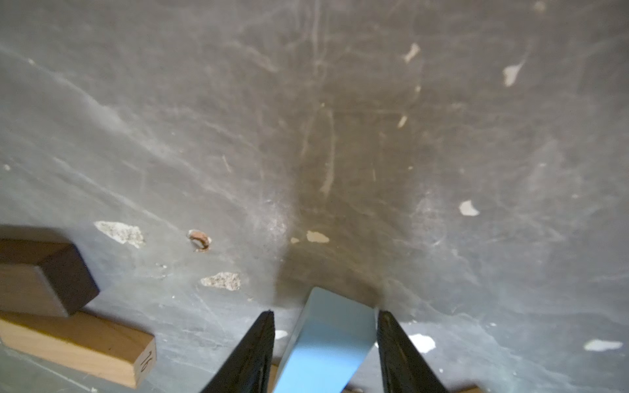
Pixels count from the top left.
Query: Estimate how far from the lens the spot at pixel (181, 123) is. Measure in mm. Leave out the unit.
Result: 75
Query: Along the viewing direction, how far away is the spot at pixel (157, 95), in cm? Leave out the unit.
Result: 7.2
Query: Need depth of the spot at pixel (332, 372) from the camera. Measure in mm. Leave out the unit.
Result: 94
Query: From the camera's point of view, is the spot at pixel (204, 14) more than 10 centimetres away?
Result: No.
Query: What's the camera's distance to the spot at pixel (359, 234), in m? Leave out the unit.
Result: 0.084
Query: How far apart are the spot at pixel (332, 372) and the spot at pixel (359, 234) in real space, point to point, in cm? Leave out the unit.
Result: 5.8
